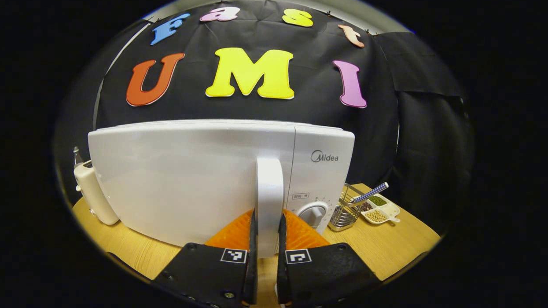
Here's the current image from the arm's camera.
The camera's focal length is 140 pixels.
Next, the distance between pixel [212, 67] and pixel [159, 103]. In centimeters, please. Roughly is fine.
28 cm

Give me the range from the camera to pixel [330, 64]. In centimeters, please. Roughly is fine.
53 cm

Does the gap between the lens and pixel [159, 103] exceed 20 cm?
yep

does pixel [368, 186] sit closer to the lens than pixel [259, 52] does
nope

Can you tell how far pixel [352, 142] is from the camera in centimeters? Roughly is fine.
14 cm

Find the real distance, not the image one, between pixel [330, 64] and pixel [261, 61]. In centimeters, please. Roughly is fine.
35 cm

